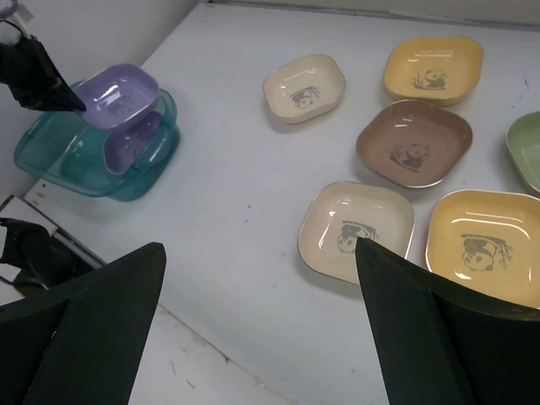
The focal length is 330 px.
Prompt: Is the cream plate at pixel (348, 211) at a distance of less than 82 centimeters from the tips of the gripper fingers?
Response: Yes

